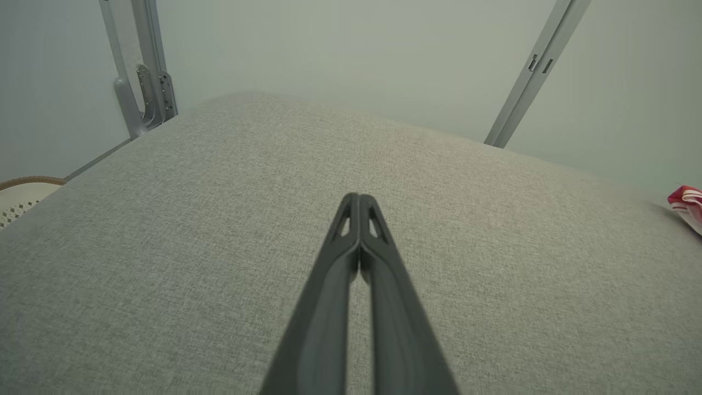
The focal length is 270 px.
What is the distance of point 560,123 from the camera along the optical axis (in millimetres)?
660

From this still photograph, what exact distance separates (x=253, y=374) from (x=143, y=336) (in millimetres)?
70

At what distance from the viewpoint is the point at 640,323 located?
213 mm

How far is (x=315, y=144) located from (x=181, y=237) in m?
0.186

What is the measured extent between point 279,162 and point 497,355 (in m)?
0.258

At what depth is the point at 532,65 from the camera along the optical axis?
1.959 ft

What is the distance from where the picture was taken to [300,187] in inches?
10.65

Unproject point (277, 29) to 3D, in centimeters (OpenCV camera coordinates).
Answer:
(-16.7, -38.2, 62.5)

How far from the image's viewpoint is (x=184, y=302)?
0.174 m

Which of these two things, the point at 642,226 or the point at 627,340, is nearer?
the point at 627,340

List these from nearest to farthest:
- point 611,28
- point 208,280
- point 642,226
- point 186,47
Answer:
point 208,280
point 642,226
point 611,28
point 186,47

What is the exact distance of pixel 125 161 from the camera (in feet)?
0.874

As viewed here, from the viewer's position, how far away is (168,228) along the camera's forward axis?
0.691 feet

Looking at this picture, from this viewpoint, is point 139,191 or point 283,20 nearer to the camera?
point 139,191

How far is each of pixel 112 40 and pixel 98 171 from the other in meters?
0.512

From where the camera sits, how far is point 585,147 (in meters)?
0.684

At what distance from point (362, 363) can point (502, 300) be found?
0.409ft

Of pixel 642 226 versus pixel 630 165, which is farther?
pixel 630 165

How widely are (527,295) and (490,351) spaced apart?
6.6 cm

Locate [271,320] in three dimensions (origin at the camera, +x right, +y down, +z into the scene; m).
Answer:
(-0.050, 0.084, 0.176)

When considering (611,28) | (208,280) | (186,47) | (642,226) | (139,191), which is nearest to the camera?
(208,280)

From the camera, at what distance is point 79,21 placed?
1.569 feet

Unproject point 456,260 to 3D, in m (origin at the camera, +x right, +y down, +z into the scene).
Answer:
(0.094, 0.060, 0.234)
